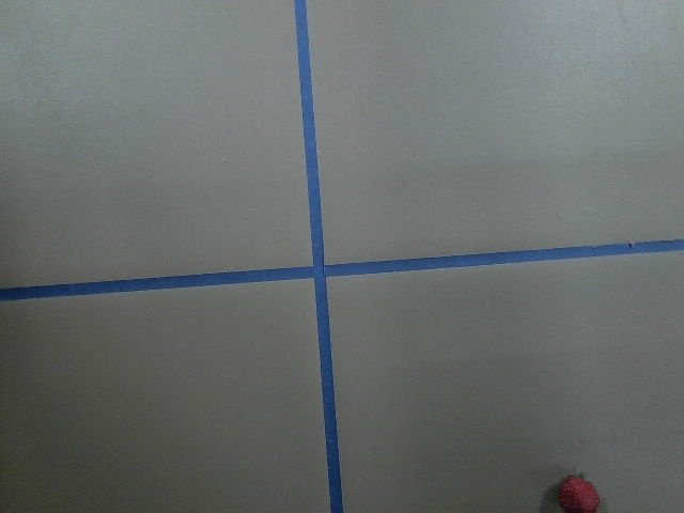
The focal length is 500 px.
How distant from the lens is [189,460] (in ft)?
1.35

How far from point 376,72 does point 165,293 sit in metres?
0.26

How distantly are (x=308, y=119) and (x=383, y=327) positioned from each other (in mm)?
188

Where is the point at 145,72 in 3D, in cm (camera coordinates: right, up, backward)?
(-16.8, 16.0, -42.5)

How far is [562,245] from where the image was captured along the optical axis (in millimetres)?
423

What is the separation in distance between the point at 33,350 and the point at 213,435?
0.17 meters

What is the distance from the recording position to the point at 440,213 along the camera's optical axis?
0.42m

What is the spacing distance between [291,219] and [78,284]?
18.6cm

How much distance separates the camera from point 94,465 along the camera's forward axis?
1.346ft

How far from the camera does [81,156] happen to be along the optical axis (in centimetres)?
42.1

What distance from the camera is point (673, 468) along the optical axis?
1.365ft

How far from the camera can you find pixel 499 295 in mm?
420

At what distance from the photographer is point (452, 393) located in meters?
0.42

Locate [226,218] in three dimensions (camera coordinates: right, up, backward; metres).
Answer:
(-0.098, 0.035, -0.420)

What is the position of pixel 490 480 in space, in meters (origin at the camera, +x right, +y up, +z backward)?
(0.123, -0.184, -0.413)

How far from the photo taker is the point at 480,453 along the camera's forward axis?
16.31 inches

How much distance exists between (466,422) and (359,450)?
92 millimetres

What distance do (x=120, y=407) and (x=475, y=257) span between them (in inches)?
12.69
